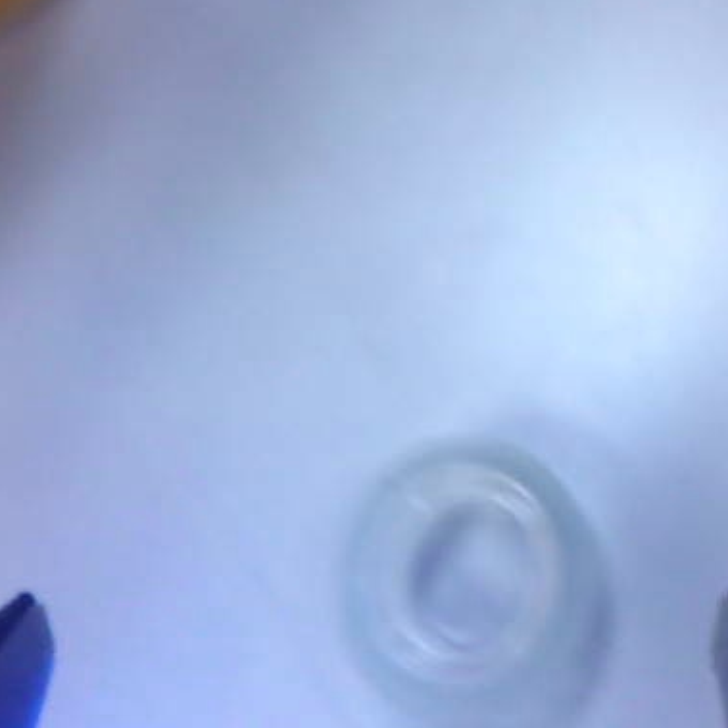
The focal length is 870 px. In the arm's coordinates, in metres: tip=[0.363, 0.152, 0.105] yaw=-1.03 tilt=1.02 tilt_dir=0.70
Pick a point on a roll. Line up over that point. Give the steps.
Roll: at (469, 579)
Going straight down, the gripper lands at: (524, 643)
Error right in the image ~ -0.011 m
Error up in the image ~ 0.011 m
Image right, in the arm's axes = (cos(yaw), sin(yaw)) = (cos(-1.03), sin(-1.03)) = (0.515, -0.857)
Image up, in the arm's axes = (-sin(yaw), cos(yaw)) = (0.857, 0.515)
Move = error right * image right + error up * image up = -0.011 * (0.515, -0.857) + 0.011 * (0.857, 0.515) = (0.004, 0.015) m
Goal = tip + move = (0.363, 0.152) + (0.004, 0.015) = (0.367, 0.167) m
Length of the move = sqrt(0.004**2 + 0.015**2) = 0.016 m
Lined up before moving (within 0.02 m)? 0.016 < 0.02, so yes
